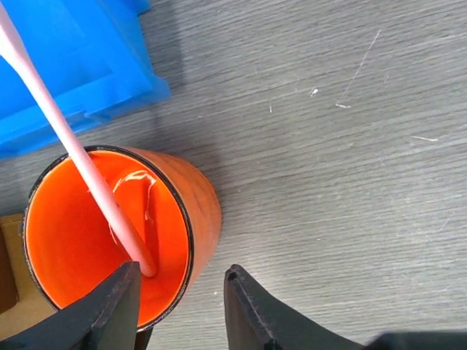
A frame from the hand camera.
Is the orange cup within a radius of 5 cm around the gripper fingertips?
no

